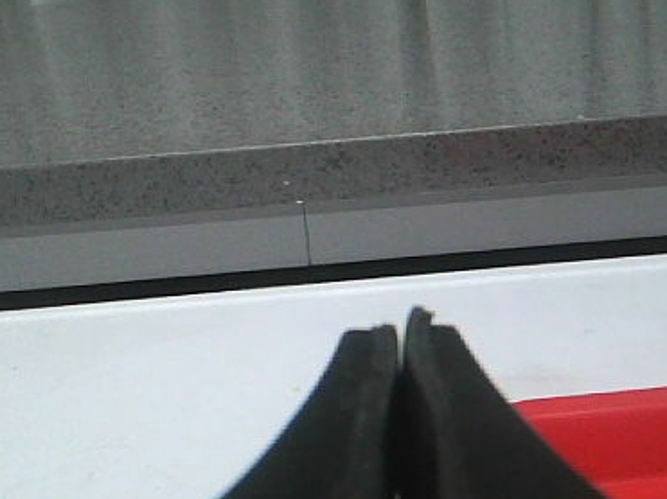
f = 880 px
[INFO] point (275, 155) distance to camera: 54.6 centimeters
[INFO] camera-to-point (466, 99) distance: 59.3 centimeters
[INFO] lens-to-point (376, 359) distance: 11.2 centimeters
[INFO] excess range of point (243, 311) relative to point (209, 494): 14.6 centimeters
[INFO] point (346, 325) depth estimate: 52.9 centimeters
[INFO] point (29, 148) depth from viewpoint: 59.0 centimeters
